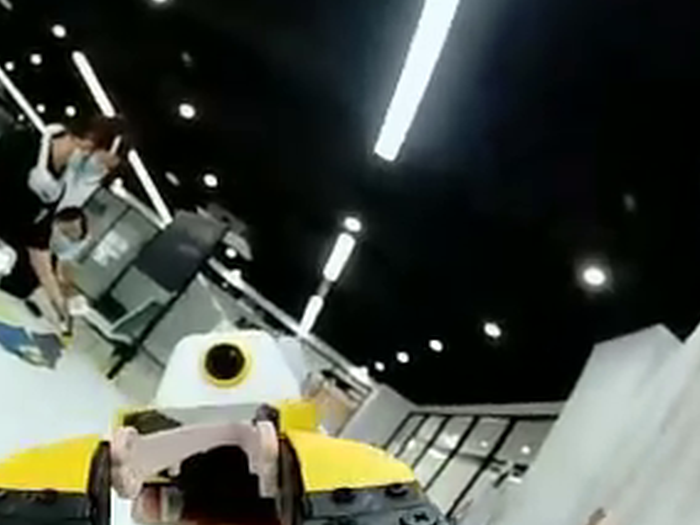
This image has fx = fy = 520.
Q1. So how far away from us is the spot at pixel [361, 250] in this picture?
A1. 4931 millimetres

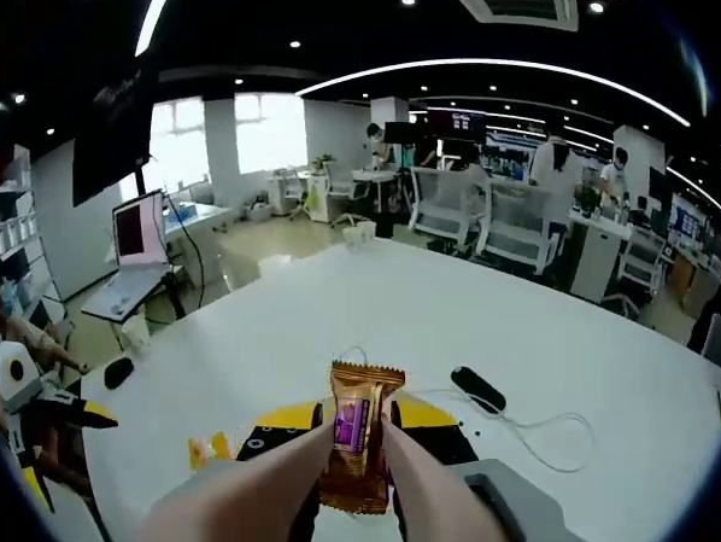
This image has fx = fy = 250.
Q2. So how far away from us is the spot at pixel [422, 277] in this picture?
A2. 750 millimetres

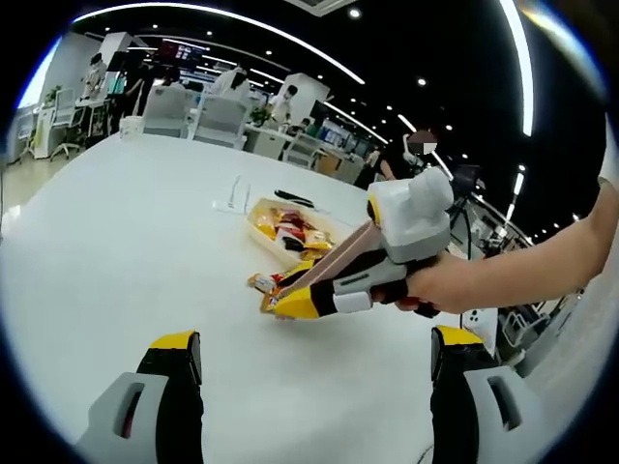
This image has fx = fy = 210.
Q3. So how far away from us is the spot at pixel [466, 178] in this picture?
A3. 1603 millimetres

